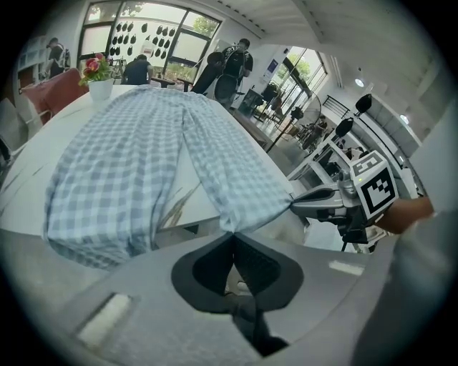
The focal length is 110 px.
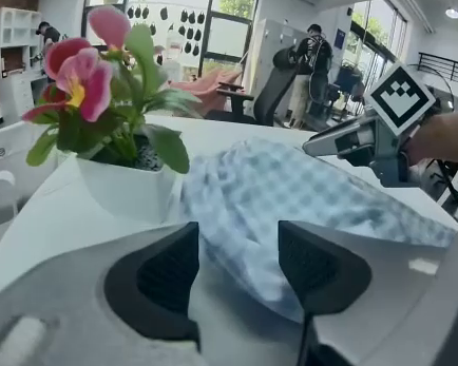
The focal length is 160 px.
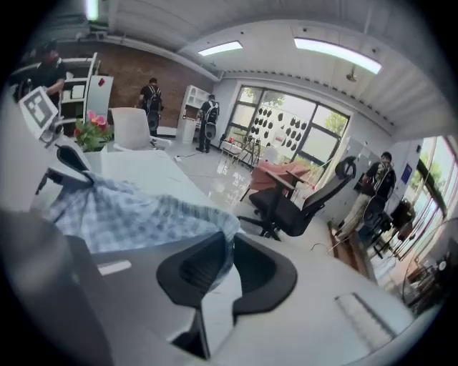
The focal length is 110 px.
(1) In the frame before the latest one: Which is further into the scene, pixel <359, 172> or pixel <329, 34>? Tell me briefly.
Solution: Farther: pixel <329, 34>
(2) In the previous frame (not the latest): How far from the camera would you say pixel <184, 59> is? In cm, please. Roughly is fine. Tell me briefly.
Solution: About 249 cm.
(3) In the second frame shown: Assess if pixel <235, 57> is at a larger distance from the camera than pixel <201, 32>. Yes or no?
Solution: Yes.
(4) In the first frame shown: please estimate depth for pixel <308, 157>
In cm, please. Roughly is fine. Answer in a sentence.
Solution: It's about 125 cm away.
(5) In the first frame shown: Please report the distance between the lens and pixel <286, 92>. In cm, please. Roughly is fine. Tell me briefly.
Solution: 378 cm, roughly.
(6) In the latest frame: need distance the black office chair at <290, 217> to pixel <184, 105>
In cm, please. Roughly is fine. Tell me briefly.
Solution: ~414 cm
